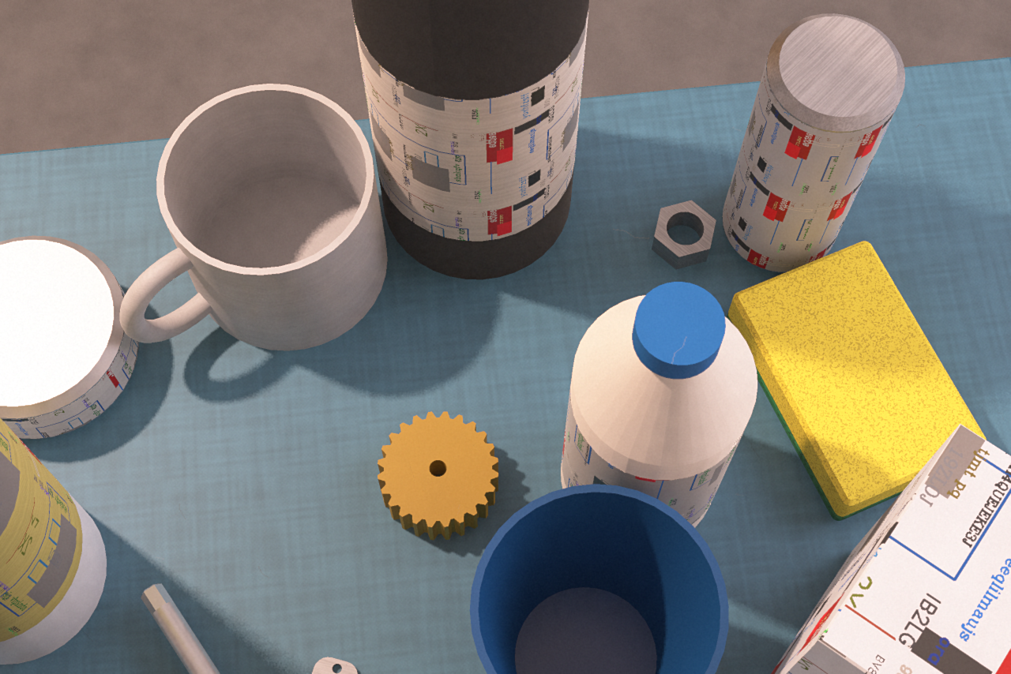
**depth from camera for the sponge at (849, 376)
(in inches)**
Around 25.3in

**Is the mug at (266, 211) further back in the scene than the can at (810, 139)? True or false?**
True

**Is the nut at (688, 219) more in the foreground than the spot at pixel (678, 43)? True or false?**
True

